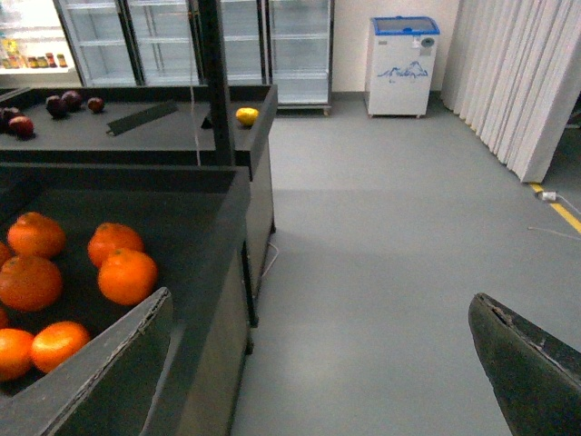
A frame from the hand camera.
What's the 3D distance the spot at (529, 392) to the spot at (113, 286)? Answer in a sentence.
The distance from the spot at (529, 392) to the spot at (113, 286) is 666 mm.

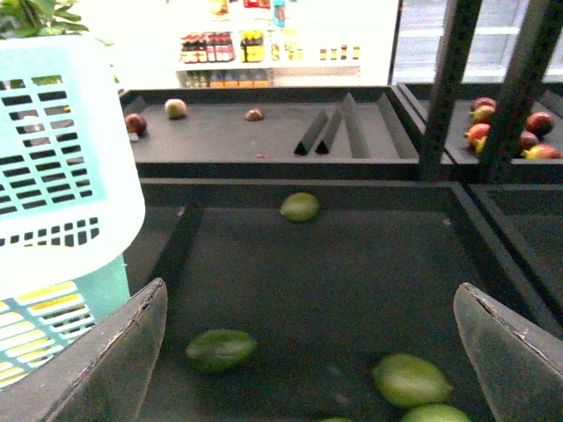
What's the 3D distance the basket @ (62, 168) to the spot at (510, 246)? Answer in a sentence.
The distance from the basket @ (62, 168) to the spot at (510, 246) is 729 mm.

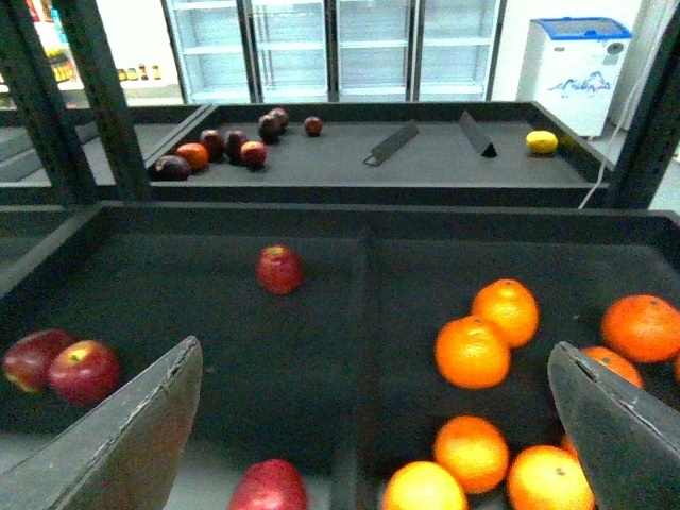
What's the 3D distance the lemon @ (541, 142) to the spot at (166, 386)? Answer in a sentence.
The distance from the lemon @ (541, 142) to the spot at (166, 386) is 1381 mm.

